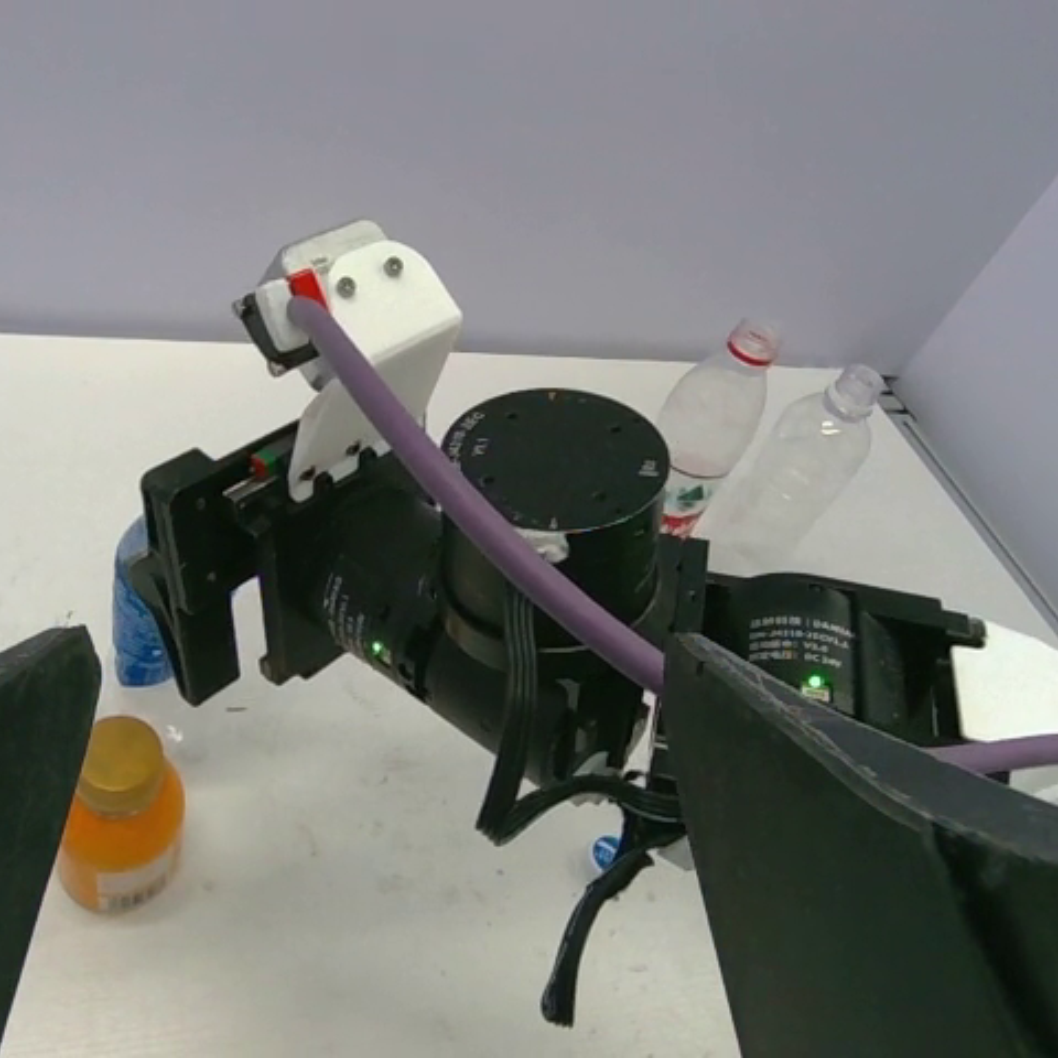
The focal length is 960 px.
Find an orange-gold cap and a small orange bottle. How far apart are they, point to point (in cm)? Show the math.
Orange-gold cap: pixel (124, 765), depth ≈ 42.2 cm
Small orange bottle: pixel (120, 849), depth ≈ 44.2 cm
Offset across the image ≈ 4.4 cm
Depth offset = 44.2 - 42.2 = 2.0 cm
Total distance = sqrt(offset across the image^2 + depth offset^2) = sqrt(4.4^2 + 2.0^2) = 4.8 cm
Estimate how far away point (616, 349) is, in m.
0.94
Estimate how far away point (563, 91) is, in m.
0.71
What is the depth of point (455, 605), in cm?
25.3
